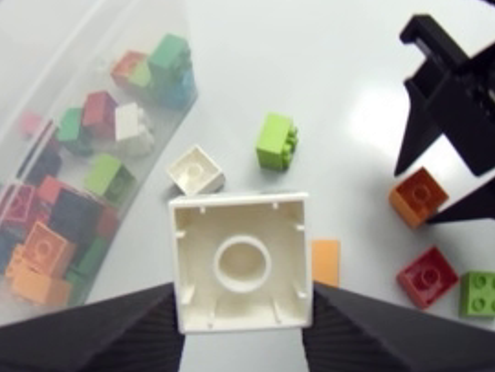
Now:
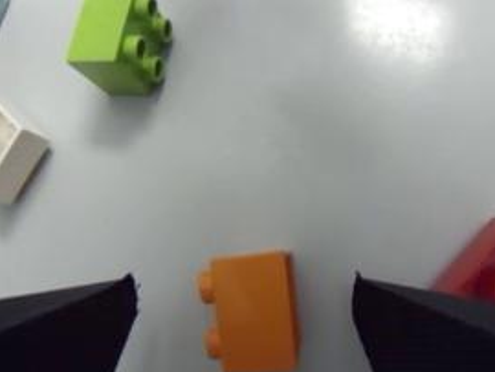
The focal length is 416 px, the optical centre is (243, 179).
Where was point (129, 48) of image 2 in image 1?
[286, 149]
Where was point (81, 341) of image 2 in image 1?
on the gripper
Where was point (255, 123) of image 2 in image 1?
[329, 194]
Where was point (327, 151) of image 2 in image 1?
[358, 212]
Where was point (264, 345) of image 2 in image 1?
[327, 276]
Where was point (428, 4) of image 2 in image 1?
hidden
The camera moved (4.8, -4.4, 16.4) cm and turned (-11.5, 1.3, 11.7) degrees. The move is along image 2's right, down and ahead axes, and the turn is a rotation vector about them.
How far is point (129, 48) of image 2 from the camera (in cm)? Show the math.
Match in image 1: (286, 149)
Lens distortion: too large to triangulate
Estimated depth ~ 12.3 cm
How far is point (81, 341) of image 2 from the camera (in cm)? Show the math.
Match in image 1: it moves with the camera, so can't triangulate
Estimated depth ~ 7.3 cm
